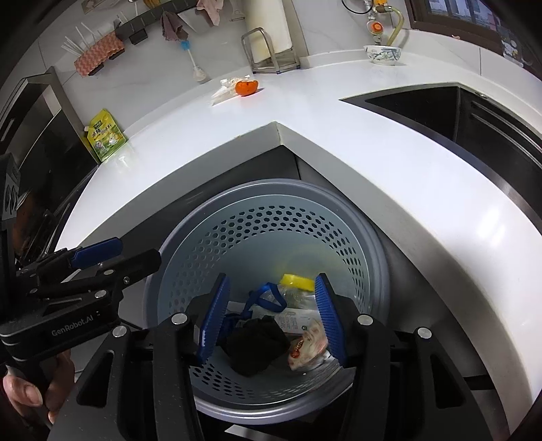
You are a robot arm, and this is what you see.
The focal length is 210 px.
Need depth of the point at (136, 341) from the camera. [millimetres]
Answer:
63 mm.
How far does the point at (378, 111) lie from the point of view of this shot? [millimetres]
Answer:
187 mm.
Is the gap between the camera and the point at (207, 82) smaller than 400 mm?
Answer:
No.
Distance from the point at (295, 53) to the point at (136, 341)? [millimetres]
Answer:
702 mm.
